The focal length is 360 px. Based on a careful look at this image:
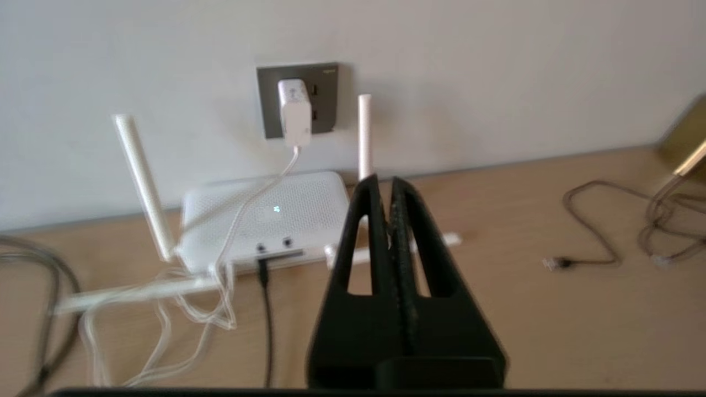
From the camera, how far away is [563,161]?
58.7 centimetres

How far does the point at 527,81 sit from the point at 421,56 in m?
0.167

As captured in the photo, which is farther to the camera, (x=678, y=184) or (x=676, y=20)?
(x=678, y=184)

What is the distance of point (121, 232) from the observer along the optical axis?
44.4 cm

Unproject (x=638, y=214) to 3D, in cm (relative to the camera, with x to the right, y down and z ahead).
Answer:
(41.2, 1.7, 51.1)

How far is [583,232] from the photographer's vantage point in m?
0.482

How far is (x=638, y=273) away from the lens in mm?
439

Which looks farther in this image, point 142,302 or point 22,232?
point 22,232

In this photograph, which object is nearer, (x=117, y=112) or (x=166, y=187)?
(x=117, y=112)

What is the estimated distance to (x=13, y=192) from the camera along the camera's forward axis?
39.2cm

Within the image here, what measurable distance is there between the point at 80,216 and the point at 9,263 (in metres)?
0.084

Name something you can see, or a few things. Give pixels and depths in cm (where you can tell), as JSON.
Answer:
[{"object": "dark grey wall socket", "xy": [326, 102], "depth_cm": 40.5}, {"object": "white router", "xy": [265, 217], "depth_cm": 42.9}, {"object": "white adapter", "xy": [294, 110], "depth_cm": 35.2}, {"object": "black ethernet cable", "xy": [269, 320]}]

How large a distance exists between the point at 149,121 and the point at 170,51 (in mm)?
81

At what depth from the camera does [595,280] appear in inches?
16.88

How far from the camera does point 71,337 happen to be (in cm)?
35.3

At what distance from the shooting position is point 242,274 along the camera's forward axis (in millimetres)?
411

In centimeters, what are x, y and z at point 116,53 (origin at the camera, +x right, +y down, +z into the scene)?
(-21.9, -13.8, 32.7)

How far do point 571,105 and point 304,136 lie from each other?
1.339 feet
